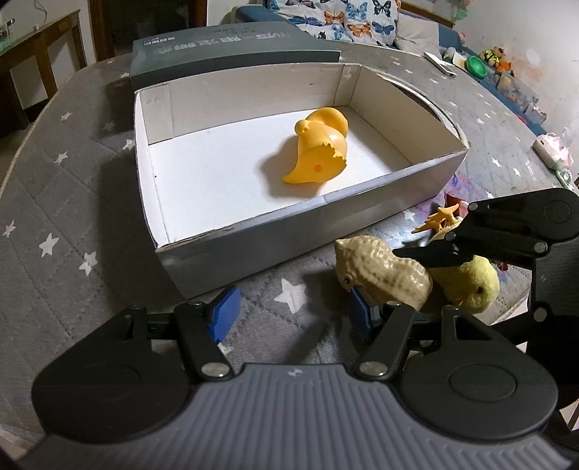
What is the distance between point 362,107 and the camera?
32.3 cm

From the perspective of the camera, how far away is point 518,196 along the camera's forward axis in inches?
4.91

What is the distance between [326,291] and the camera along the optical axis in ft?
0.61

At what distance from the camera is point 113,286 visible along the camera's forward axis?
0.534ft

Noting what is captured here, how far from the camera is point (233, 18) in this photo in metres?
1.44

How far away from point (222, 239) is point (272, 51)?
0.862 feet

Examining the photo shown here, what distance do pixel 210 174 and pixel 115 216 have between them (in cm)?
9.5

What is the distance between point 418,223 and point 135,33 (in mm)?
3516

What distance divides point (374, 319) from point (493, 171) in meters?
0.37

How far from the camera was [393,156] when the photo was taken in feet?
0.95

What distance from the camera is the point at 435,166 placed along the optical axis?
192 mm

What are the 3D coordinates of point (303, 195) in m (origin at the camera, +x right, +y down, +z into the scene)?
(0.008, -0.027, 0.232)

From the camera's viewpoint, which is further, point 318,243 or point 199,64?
point 199,64

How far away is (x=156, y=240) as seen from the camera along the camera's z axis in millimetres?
119

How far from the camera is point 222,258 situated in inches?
5.69

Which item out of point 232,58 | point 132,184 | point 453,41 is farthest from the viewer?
point 453,41

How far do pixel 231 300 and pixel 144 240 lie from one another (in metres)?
0.11

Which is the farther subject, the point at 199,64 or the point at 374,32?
the point at 374,32

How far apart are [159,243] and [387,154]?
258 mm

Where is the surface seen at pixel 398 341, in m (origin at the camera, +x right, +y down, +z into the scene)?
(0.031, 0.035, 0.072)

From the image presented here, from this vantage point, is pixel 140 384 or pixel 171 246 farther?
pixel 171 246

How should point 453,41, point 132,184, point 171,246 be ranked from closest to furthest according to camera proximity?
1. point 171,246
2. point 132,184
3. point 453,41

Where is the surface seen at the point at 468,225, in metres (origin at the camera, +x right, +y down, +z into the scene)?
(0.111, -0.001, 0.146)
